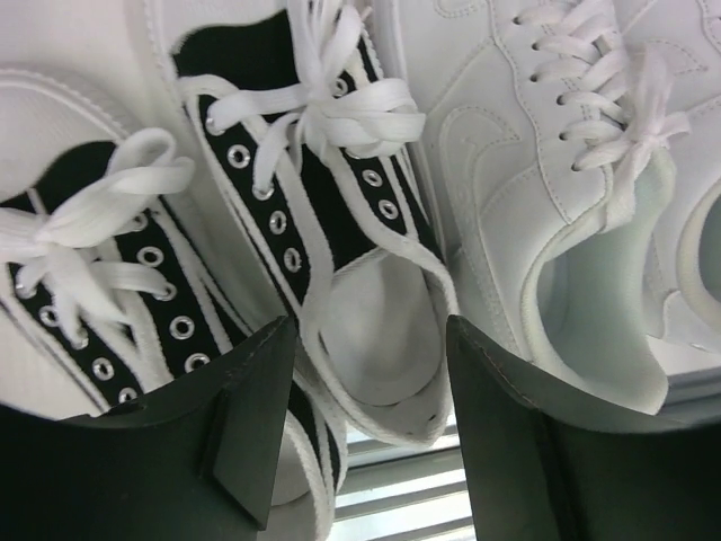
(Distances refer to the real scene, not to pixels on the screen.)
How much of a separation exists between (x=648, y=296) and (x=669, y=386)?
18.3 centimetres

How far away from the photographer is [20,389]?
0.722 ft

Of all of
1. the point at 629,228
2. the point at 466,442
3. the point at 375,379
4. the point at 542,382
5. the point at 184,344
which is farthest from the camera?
the point at 375,379

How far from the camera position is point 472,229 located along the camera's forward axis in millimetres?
192

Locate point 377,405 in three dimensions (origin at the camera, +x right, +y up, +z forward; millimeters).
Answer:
(5, -60, 196)

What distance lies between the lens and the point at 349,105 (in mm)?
156

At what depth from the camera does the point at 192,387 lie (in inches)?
3.39

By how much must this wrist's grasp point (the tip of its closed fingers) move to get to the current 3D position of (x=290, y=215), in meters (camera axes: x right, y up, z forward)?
(-0.028, 0.039, 0.007)

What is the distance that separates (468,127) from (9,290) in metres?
0.194

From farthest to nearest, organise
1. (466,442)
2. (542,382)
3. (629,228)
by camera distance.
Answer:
1. (629,228)
2. (466,442)
3. (542,382)

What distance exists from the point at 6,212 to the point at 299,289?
0.357 feet

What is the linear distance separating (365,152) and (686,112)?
138 millimetres

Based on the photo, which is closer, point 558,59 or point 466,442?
point 466,442

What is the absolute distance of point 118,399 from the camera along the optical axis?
0.162 meters

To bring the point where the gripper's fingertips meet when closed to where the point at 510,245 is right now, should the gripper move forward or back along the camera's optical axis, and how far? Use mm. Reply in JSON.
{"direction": "forward", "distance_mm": 26}

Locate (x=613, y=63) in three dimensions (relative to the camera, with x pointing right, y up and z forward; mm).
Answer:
(92, 77, 161)

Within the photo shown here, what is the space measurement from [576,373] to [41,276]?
21.8 centimetres

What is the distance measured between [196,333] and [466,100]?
14.3 centimetres

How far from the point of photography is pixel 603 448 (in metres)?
0.048

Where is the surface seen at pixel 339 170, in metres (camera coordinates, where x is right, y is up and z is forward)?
(-0.010, 0.038, 0.166)

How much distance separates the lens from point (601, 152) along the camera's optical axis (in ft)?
0.502

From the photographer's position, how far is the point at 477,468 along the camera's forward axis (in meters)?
0.105

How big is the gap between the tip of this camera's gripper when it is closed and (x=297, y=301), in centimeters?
2.8

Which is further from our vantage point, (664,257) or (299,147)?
(664,257)

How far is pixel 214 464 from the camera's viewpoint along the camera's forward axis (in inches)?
2.98

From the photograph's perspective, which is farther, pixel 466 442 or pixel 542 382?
pixel 466 442

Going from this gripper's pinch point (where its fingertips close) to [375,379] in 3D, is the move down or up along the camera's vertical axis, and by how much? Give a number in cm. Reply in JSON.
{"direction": "down", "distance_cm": 3.3}
